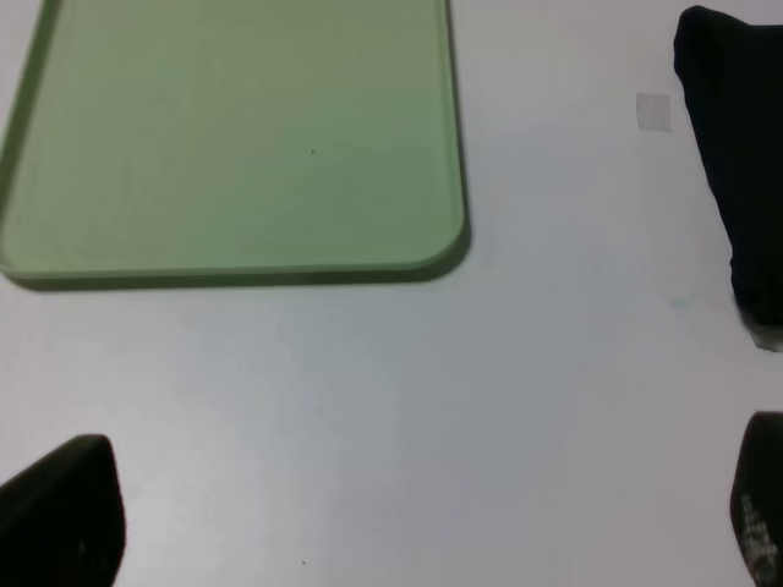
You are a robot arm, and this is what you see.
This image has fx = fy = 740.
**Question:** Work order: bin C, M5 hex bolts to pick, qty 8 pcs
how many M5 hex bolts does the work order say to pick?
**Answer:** The work order says to pick 8 pcs.

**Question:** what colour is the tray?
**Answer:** Light green

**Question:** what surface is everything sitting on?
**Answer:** A plain white tabletop

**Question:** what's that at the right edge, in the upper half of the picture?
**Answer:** It's a piece of black fabric, folded or rolled at the top.

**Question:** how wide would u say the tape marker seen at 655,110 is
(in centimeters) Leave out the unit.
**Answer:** 1.9

